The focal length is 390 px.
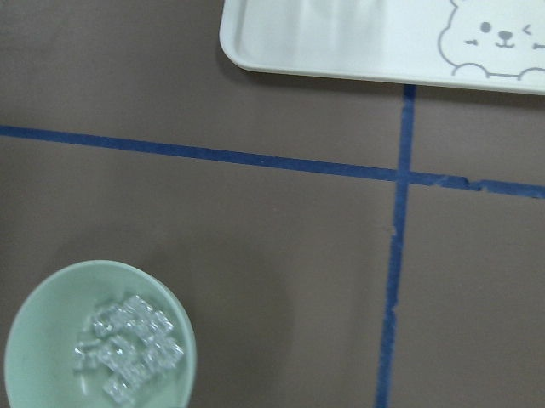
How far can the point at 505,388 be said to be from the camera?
0.914 feet

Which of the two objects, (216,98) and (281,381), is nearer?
(281,381)

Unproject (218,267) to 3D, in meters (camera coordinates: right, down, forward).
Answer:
(-0.045, 0.053, 0.320)

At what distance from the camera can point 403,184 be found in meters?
0.310

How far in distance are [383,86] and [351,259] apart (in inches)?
5.73

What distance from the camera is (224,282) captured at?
0.317 m

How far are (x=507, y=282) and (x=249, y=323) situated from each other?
19.6cm

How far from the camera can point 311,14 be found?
13.45 inches

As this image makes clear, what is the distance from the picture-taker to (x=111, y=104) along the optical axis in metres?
0.356

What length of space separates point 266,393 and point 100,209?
20.5 centimetres

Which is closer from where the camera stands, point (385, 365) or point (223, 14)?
point (385, 365)

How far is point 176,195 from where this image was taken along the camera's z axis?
33.4 cm

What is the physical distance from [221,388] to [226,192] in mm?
154

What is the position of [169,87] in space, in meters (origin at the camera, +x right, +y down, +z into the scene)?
(-0.093, -0.102, 0.350)

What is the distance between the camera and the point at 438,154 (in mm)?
310

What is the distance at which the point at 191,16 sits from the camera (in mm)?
358

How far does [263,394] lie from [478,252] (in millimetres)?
195

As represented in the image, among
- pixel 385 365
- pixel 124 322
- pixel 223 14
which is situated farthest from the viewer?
pixel 223 14

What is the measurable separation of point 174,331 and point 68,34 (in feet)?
0.963

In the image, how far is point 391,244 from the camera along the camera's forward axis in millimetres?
304

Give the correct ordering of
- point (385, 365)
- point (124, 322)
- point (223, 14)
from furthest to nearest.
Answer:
1. point (223, 14)
2. point (124, 322)
3. point (385, 365)

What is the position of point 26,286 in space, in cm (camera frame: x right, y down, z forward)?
(-21.3, 7.2, 33.9)
